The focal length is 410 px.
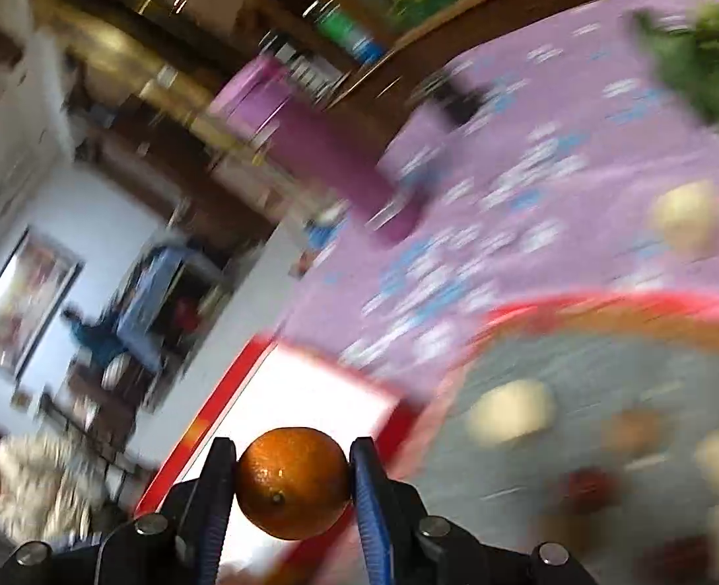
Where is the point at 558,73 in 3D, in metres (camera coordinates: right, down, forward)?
(0.227, -0.244, 0.361)

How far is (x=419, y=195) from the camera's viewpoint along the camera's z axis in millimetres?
413

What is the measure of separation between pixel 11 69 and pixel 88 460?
2193mm

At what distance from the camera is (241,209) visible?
148.48 inches

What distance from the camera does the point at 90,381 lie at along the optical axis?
3141 millimetres

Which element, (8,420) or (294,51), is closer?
(294,51)

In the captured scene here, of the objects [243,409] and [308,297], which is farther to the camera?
[308,297]

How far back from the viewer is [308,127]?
13.02 inches

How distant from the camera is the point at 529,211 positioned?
282 millimetres

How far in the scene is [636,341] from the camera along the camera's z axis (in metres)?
0.159

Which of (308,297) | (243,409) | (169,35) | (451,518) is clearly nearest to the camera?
(451,518)

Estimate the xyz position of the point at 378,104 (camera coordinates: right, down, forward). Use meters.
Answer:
(0.094, -0.702, 1.412)

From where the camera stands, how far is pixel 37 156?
359.7 centimetres

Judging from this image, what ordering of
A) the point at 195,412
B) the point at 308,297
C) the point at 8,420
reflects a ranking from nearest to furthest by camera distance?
the point at 308,297
the point at 195,412
the point at 8,420

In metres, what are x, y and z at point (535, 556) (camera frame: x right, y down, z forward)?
(0.038, 0.050, 0.064)

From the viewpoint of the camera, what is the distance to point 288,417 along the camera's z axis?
33.5 centimetres

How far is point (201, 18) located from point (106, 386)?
318.6 centimetres

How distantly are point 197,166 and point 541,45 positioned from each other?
371.0 cm

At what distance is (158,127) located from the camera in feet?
11.008

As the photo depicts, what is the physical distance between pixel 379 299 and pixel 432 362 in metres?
0.106

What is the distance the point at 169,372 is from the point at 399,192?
12.218 ft

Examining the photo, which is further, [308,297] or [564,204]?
[308,297]

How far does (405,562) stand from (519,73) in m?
0.523
